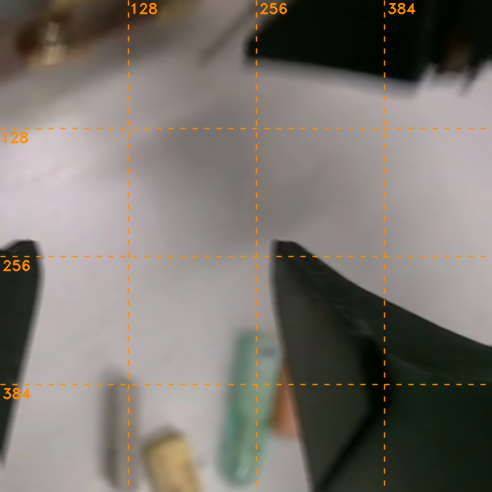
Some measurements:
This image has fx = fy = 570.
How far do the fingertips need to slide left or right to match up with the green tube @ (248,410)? Right: 5 centimeters
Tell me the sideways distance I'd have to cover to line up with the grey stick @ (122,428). Left: 2 centimeters
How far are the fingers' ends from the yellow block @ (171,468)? Roughly 20 centimeters
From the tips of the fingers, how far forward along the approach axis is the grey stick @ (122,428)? Roughly 1 centimeter
